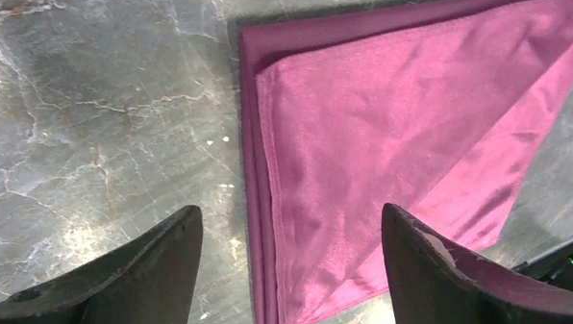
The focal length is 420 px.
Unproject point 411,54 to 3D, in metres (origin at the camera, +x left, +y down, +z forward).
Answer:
(-0.060, -0.051, 0.195)

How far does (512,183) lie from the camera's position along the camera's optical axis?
329 millimetres

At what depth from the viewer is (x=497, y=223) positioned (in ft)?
1.183

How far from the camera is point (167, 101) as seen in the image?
162 millimetres

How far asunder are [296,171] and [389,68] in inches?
2.64

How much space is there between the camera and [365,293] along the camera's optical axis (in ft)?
1.073

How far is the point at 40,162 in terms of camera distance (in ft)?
0.506

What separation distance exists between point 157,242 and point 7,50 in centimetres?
8.0

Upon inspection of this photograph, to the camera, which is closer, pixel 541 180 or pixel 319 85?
pixel 319 85

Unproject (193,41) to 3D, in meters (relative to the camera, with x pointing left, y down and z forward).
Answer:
(0.034, -0.044, 0.152)

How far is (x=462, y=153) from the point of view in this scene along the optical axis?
0.886 ft

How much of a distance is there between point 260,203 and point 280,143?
0.123 feet

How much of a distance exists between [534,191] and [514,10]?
234mm

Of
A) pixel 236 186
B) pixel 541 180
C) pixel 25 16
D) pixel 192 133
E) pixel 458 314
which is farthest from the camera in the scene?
pixel 541 180

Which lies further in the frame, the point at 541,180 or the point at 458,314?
the point at 541,180

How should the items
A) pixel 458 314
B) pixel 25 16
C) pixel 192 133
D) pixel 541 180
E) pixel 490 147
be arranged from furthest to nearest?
pixel 541 180
pixel 490 147
pixel 192 133
pixel 25 16
pixel 458 314

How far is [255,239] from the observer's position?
0.753 ft

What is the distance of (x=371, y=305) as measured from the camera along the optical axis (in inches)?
14.40

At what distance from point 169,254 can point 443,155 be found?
202 mm

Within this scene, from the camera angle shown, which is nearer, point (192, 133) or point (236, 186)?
point (192, 133)

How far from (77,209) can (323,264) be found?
0.157m

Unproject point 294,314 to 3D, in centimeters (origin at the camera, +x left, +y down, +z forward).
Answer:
(-0.6, 10.7, 29.2)

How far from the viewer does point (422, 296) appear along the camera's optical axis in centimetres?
9.9
